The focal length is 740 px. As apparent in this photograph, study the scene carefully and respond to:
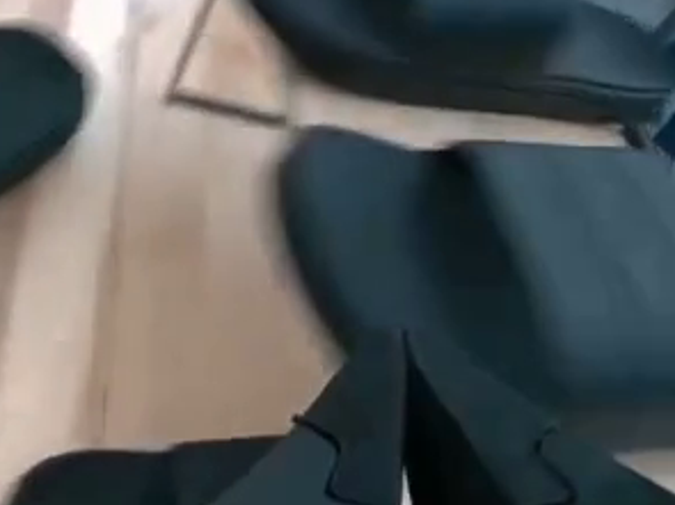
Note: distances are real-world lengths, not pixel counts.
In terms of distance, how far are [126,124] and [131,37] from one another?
0.283 feet

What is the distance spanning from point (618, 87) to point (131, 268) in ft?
0.873

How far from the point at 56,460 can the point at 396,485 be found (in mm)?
269

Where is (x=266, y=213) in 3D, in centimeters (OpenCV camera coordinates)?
(-4.4, -2.4, 45.8)

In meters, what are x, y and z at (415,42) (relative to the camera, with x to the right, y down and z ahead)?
(0.032, -0.087, 0.305)

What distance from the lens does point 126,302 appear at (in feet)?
1.224

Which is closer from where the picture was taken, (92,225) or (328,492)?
(328,492)

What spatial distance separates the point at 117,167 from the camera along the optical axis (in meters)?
0.423

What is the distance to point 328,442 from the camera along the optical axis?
0.228 feet

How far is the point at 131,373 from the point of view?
13.84 inches

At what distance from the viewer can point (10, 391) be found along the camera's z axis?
31.9 centimetres

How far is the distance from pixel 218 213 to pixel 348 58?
0.562ft

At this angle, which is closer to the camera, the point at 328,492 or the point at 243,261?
the point at 328,492

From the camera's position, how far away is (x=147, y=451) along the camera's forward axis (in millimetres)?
332

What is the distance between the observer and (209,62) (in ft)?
1.709

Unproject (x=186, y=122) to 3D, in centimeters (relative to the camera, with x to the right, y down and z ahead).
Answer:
(-9.7, -8.4, 47.5)

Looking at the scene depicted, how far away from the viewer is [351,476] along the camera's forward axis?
2.48 inches

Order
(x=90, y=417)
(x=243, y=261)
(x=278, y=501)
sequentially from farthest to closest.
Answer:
(x=243, y=261) > (x=90, y=417) > (x=278, y=501)

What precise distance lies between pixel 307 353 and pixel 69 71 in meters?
0.200

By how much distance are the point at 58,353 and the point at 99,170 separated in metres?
0.120

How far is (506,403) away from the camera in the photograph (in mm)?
79

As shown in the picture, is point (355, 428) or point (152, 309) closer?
point (355, 428)

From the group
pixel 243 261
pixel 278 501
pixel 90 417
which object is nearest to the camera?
pixel 278 501
